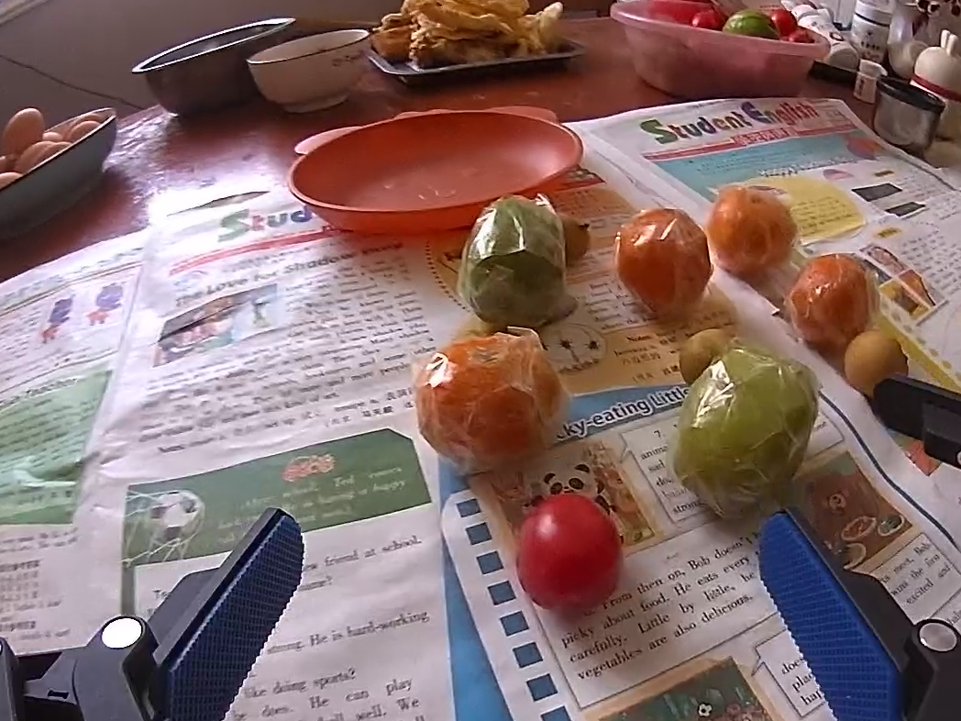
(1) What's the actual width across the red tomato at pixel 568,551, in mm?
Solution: The true width of the red tomato at pixel 568,551 is 25 mm.
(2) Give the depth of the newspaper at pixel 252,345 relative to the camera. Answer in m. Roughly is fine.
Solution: The newspaper at pixel 252,345 is at a depth of 0.21 m.
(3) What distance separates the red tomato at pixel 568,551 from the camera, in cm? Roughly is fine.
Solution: In this image, the depth of the red tomato at pixel 568,551 is roughly 12 cm.
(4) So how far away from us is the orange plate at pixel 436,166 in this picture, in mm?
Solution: The depth of the orange plate at pixel 436,166 is 323 mm.
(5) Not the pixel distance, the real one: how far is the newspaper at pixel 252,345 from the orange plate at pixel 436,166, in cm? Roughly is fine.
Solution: The direct distance between the newspaper at pixel 252,345 and the orange plate at pixel 436,166 works out to 17 cm.
